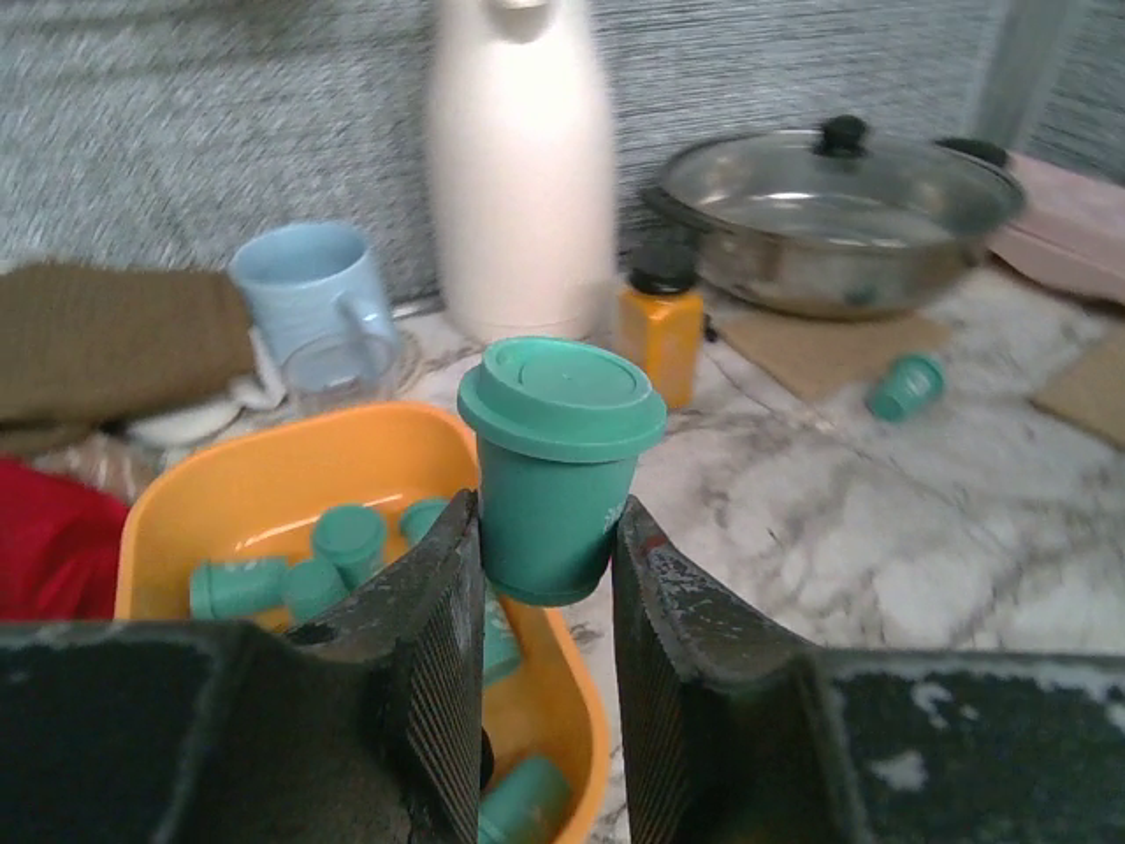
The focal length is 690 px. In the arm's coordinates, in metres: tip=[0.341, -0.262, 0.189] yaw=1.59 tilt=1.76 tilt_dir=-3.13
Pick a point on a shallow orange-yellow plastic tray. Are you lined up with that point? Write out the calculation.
Shallow orange-yellow plastic tray: pixel (248, 496)
Going straight down, the gripper lands at: (533, 507)
Offset right in the image: about -0.163 m
Offset up in the image: about 0.150 m
Image right, in the arm's axes = (cos(yaw), sin(yaw)) = (cos(1.59), sin(1.59)) = (-0.019, 1.000)
Image up, in the arm's axes = (-sin(yaw), cos(yaw)) = (-1.000, -0.019)
Move = offset right * image right + offset up * image up = -0.163 * (-0.019, 1.000) + 0.150 * (-1.000, -0.019) = (-0.147, -0.166) m
Target = tip + move = (0.341, -0.262) + (-0.147, -0.166) = (0.194, -0.428) m
Distance to move = sqrt((-0.147)^2 + (-0.166)^2) = 0.222 m
Lined up (within 0.02 m)? 0.222 >= 0.02, so no
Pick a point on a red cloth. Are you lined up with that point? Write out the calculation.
Red cloth: pixel (60, 528)
Going straight down, the gripper lands at: (533, 507)
Offset right in the image: about -0.249 m
Offset up in the image: about 0.126 m (measured parallel to the ground, though from here the point appears below the landing spot)
Image right, in the arm's axes = (cos(yaw), sin(yaw)) = (cos(1.59), sin(1.59)) = (-0.019, 1.000)
Image up, in the arm's axes = (-sin(yaw), cos(yaw)) = (-1.000, -0.019)
Move = offset right * image right + offset up * image up = -0.249 * (-0.019, 1.000) + 0.126 * (-1.000, -0.019) = (-0.121, -0.251) m
Target = tip + move = (0.341, -0.262) + (-0.121, -0.251) = (0.220, -0.513) m
Distance to move = sqrt((-0.121)^2 + (-0.251)^2) = 0.279 m
Lined up (within 0.02 m)? 0.279 >= 0.02, so no
